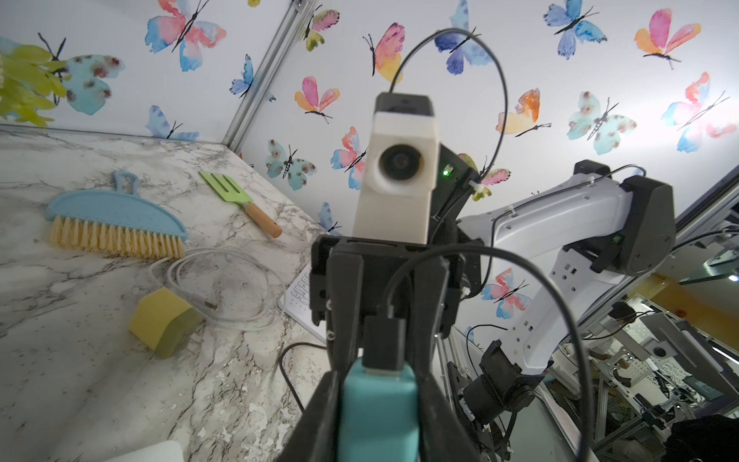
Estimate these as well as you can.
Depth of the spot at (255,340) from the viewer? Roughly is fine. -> It's about 0.32 metres away.
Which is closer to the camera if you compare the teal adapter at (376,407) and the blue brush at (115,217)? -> The teal adapter, I think.
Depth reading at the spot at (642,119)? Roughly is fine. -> The depth is 0.60 metres.
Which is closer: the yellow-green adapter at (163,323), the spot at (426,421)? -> The closer one is the spot at (426,421).
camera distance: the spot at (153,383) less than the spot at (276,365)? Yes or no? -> Yes
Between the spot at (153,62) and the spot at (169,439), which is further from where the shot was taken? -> It's the spot at (153,62).
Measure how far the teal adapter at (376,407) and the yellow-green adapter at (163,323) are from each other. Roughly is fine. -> Straight line: 0.25 metres.
